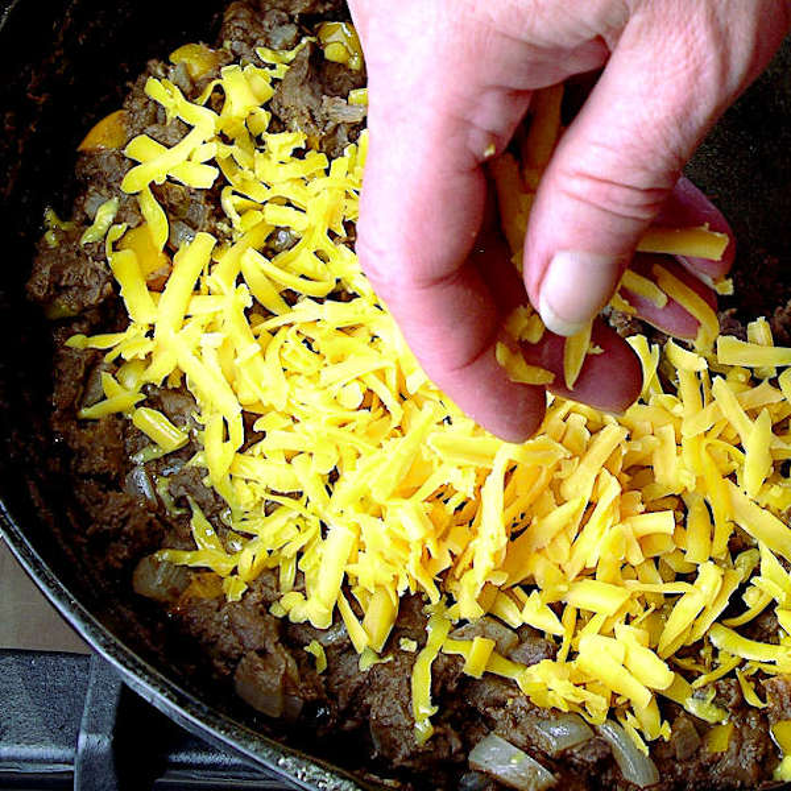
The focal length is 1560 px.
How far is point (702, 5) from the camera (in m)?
0.255
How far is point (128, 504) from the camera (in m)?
0.369
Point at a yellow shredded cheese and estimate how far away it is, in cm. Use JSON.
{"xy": [684, 243], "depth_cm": 30.2}
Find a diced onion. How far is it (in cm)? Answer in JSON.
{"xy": [509, 765], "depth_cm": 34.0}
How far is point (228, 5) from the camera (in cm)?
42.3
